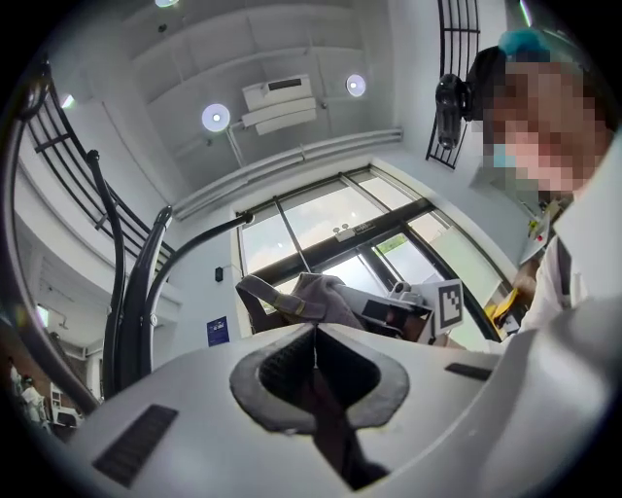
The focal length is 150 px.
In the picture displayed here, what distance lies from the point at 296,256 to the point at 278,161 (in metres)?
2.16

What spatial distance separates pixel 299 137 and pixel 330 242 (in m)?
3.25

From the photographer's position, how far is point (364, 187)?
310.4cm

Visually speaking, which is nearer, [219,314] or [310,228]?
[219,314]

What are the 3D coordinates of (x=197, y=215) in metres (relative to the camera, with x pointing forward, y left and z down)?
(2.713, 2.550, -0.749)

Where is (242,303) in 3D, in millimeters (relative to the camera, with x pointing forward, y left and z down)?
(1617, 857, 661)

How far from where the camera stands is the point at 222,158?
2900 millimetres

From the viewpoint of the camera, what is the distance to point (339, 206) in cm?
275.4

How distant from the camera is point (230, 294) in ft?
5.11

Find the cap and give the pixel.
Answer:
(317,295)

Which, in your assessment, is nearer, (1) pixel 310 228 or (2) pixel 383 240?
(2) pixel 383 240

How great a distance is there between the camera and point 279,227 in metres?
2.65

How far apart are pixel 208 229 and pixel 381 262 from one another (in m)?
2.96

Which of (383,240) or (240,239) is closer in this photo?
(383,240)

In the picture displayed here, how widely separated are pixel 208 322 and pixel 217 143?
12.063 feet

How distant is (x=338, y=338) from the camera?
0.09 metres

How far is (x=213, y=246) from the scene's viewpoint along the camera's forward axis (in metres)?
2.07

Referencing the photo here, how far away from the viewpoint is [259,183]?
2.90m
